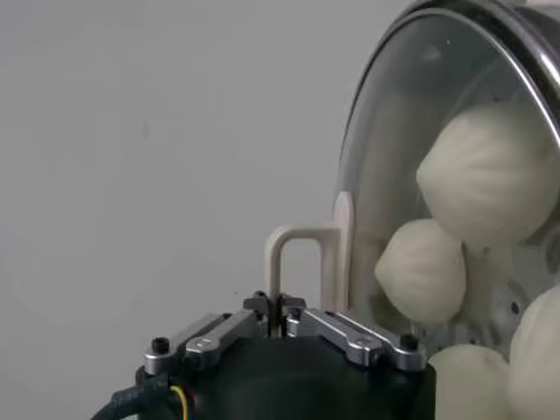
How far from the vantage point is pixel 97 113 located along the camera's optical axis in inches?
20.57

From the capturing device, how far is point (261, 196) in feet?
1.734

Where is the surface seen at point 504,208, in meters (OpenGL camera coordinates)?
(0.112, 0.001, -0.194)

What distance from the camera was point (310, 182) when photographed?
1.754ft

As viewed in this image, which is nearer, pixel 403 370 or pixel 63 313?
pixel 403 370

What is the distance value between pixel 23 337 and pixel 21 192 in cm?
20.4

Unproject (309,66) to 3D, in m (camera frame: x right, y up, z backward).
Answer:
(0.042, 0.206, -0.547)

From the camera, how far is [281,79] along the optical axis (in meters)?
0.543

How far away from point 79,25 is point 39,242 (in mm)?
321

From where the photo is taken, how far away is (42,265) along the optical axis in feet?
1.649

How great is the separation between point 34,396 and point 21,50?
49.5cm

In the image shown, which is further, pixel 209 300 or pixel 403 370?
pixel 209 300

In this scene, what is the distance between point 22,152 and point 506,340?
0.600 metres

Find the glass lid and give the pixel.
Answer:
(478, 172)

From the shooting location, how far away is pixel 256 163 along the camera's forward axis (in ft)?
1.744

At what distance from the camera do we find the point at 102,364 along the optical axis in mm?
498

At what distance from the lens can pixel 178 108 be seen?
1.739 feet
